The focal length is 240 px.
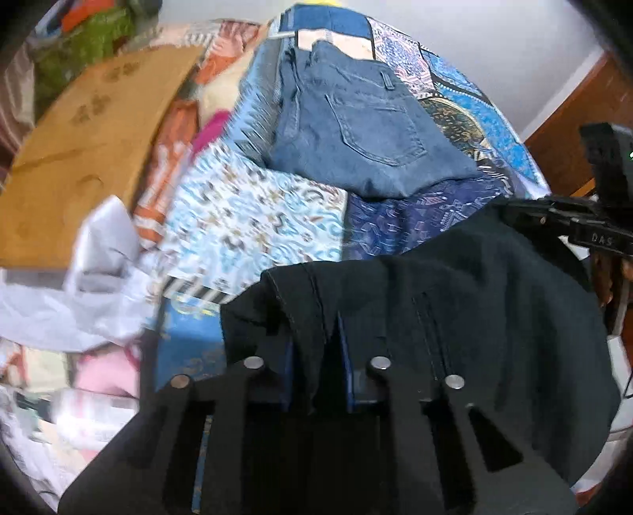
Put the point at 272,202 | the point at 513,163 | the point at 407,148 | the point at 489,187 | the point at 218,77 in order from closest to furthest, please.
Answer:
the point at 272,202
the point at 489,187
the point at 407,148
the point at 218,77
the point at 513,163

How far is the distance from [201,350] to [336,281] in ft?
0.258

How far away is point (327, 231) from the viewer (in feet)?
0.582

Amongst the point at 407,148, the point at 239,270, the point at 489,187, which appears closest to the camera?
the point at 239,270

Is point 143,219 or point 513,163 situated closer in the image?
point 143,219

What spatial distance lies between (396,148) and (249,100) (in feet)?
0.579

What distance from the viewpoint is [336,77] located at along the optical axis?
0.942 ft

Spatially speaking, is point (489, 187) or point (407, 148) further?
point (407, 148)

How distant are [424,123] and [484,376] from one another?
1.038 feet

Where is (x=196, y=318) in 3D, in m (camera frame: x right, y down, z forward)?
(-0.063, 0.033, 0.113)

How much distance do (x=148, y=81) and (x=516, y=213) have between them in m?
0.526

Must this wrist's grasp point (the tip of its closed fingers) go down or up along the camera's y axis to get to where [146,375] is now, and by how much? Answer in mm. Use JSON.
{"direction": "down", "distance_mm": 29}

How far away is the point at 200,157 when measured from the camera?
142 millimetres

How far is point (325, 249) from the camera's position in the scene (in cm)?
17.1

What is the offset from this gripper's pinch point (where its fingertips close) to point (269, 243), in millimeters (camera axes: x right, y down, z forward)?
(-30, -43, 21)

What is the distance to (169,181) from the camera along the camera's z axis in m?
0.248

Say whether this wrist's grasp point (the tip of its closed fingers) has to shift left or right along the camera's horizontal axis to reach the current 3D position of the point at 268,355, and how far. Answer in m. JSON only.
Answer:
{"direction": "left", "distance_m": 0.018}

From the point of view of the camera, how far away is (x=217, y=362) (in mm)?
110

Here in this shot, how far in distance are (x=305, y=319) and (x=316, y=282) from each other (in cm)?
1.8

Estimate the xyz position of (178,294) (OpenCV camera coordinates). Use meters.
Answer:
(-0.074, 0.021, 0.113)

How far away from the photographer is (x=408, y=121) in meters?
0.279

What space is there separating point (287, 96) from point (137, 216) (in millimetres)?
237

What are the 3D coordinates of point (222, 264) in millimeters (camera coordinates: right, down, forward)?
(-54, 5, 131)

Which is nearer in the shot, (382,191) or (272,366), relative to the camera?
(272,366)

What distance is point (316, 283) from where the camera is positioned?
10.9cm

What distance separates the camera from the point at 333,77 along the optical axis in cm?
28.5

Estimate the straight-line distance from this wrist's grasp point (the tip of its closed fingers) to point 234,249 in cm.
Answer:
6.2
